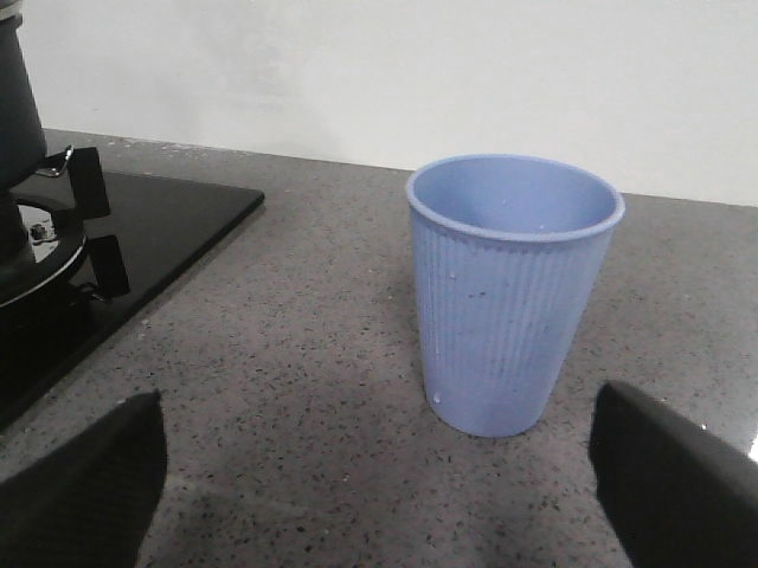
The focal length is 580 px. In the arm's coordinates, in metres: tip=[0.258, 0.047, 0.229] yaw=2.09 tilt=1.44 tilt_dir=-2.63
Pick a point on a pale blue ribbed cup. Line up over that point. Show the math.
Pale blue ribbed cup: at (512, 290)
Going straight down, the gripper lands: below the image
Error right in the image ≈ 0.045 m
Error up in the image ≈ 0.081 m
Image right, in the arm's axes = (cos(yaw), sin(yaw)) = (cos(2.09), sin(2.09)) = (-0.496, 0.868)
Image up, in the arm's axes = (-sin(yaw), cos(yaw)) = (-0.868, -0.496)
Move = error right × image right + error up × image up = 0.045 × (-0.496, 0.868) + 0.081 × (-0.868, -0.496) = (-0.093, -0.001) m
Goal = tip + move = (0.258, 0.047) + (-0.093, -0.001) = (0.165, 0.046) m
Length of the move = √((-0.093)² + (-0.001)²) = 0.093 m
Lined up to begin with (within 0.02 m)? 0.093 ≥ 0.02, so no
